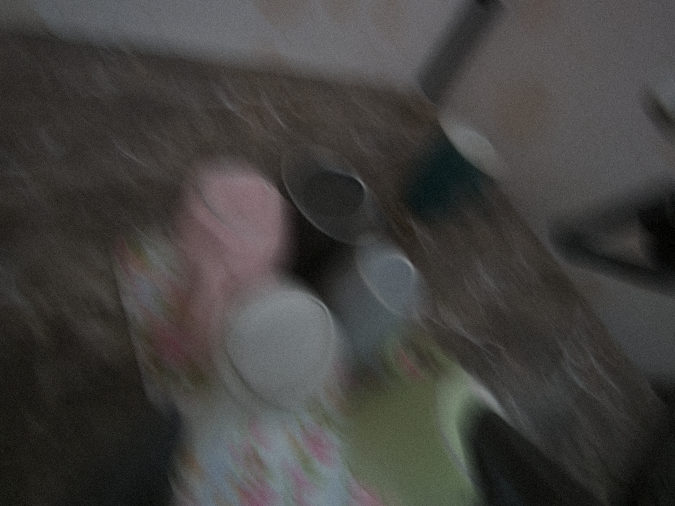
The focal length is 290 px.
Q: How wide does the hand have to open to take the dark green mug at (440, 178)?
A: 9.5cm
